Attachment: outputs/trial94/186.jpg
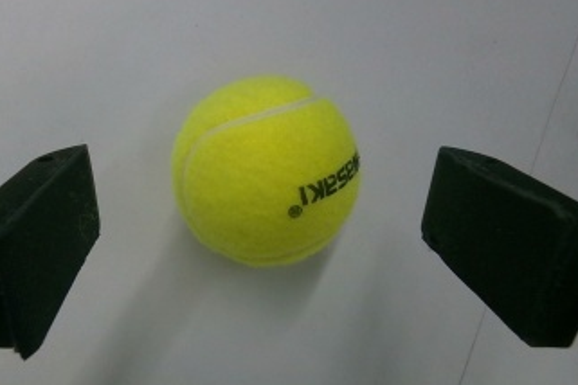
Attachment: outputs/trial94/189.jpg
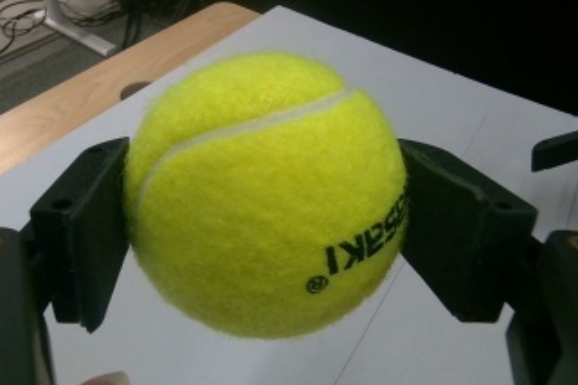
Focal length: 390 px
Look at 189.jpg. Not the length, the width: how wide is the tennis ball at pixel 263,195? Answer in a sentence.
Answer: The true width of the tennis ball at pixel 263,195 is 7 cm.
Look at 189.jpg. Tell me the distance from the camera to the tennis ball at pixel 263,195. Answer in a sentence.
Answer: The tennis ball at pixel 263,195 is at a depth of 8 cm.
